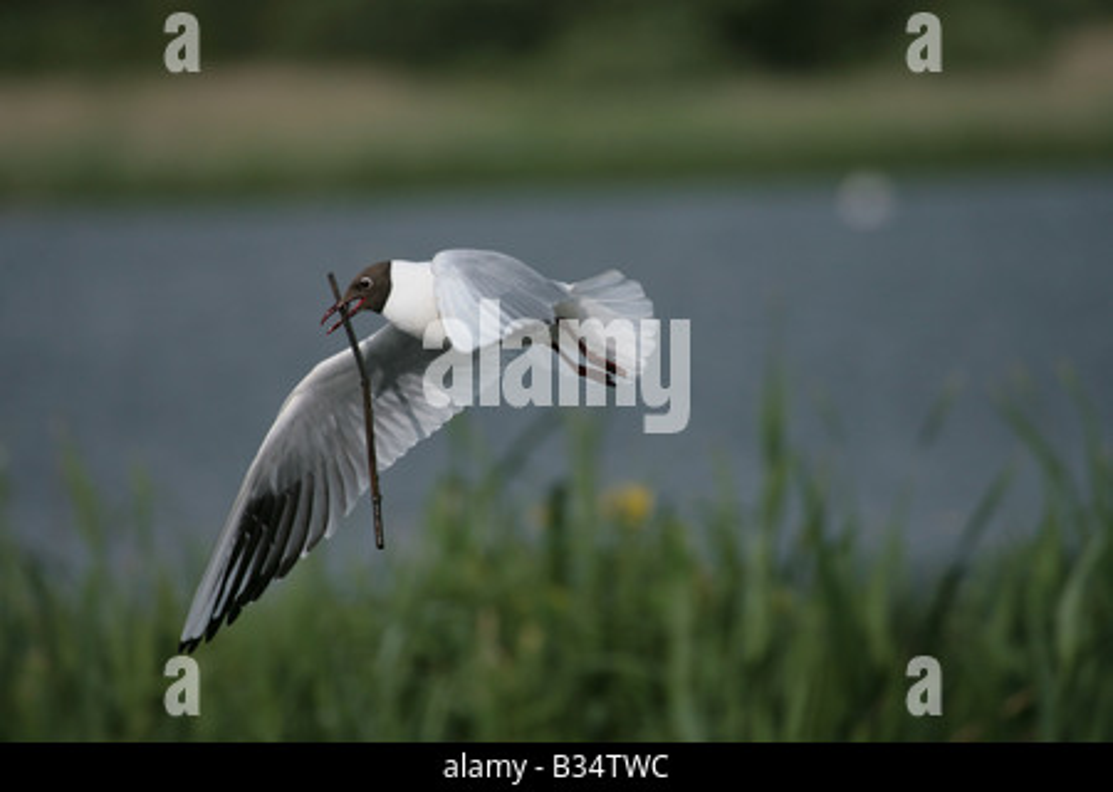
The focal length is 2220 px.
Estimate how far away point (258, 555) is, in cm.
244.3
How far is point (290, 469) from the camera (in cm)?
255.5
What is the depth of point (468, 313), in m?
1.980
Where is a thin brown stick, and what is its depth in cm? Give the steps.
Position in the image: (367, 417)
Edges: (335, 275), (384, 545)
Apparent size = √((384 − 335)² + (545 − 275)²) = 274 px
True size ≈ 27.0 cm
Distance from the camera = focal length × true size / apparent size = 2220 × 27.0 / 274 = 218.8 cm
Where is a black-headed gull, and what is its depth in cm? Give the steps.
Position in the image: (401, 404)
Edges: (179, 647), (614, 271)
Apparent size = √((614 − 179)² + (647 − 271)²) = 575 px
True size ≈ 63.2 cm
Distance from the camera = focal length × true size / apparent size = 2220 × 63.2 / 575 = 244.0 cm
